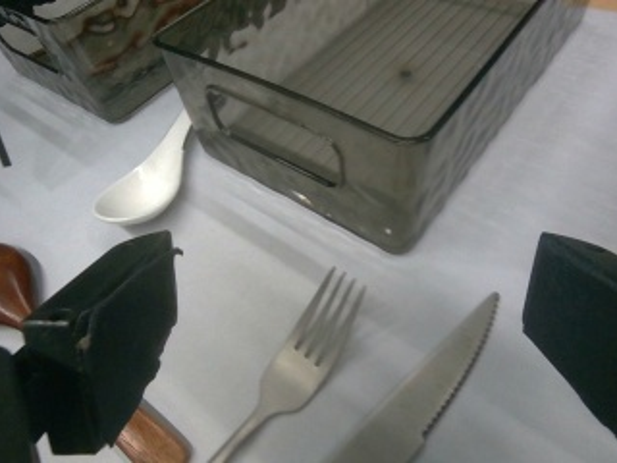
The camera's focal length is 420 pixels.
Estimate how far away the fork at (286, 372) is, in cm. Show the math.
Real size ≈ 2.3 cm
Endpoints: (270, 362), (315, 391)
Apparent size = √((315 − 270)² + (391 − 362)²) = 54 px
Distance from the camera = focal length × real size ÷ apparent size = 420 × 2.3 ÷ 54 = 17.9 cm
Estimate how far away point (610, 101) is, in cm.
25.1
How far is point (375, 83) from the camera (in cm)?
28.5
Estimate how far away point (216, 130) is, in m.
0.23
